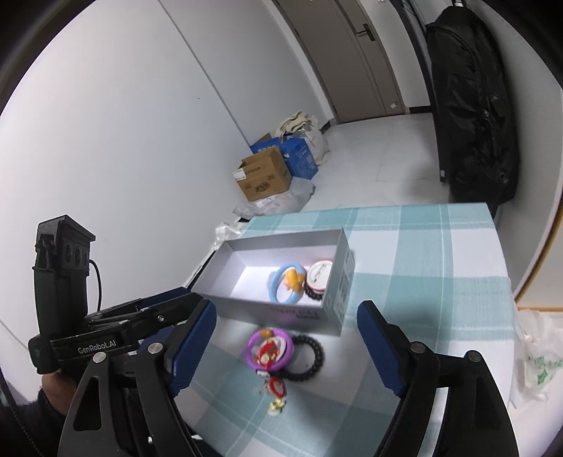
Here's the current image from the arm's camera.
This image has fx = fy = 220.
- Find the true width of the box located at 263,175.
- 28.6 cm
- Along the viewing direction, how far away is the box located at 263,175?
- 112.5 cm
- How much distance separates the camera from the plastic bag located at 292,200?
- 114.9 cm
